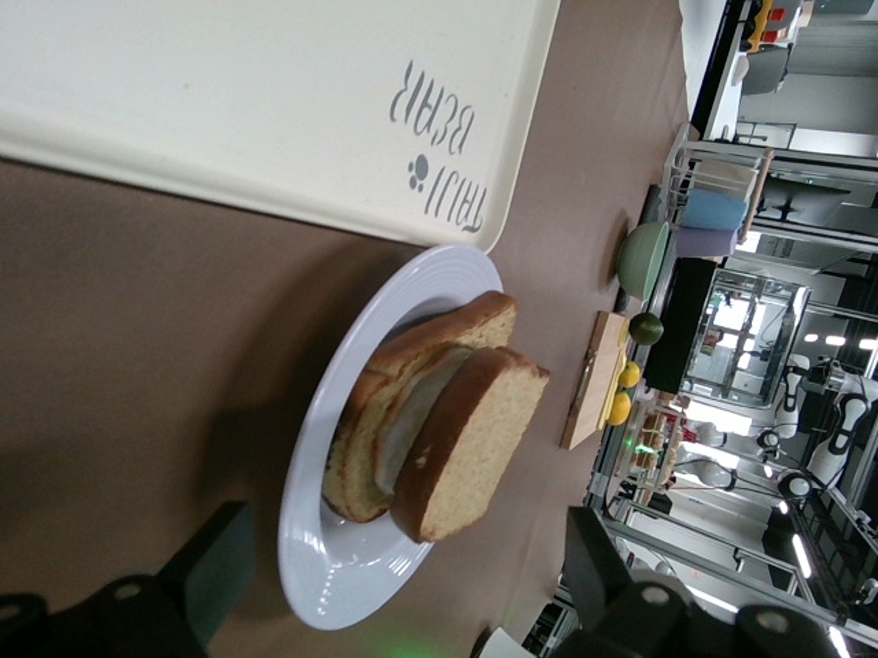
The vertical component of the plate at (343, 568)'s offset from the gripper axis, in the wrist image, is seven centimetres down.
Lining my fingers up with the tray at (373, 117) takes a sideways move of two centimetres left.
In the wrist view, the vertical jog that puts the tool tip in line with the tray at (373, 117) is fifteen centimetres up.
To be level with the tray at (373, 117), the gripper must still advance nine centimetres.
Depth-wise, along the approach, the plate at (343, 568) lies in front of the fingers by eleven centimetres.
